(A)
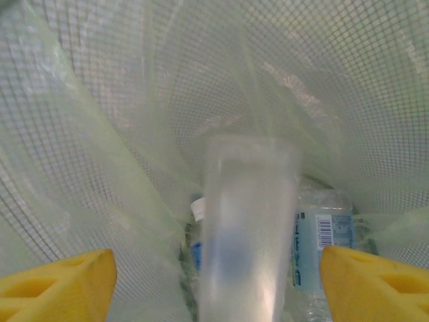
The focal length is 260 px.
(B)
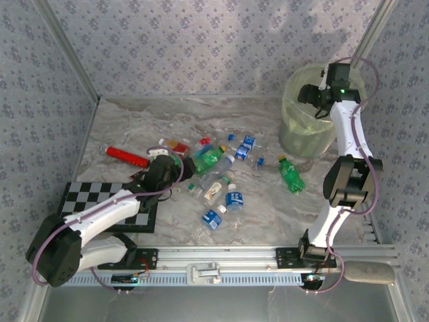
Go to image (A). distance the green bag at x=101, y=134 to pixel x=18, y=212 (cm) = 5
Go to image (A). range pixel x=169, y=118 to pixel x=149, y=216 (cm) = 8
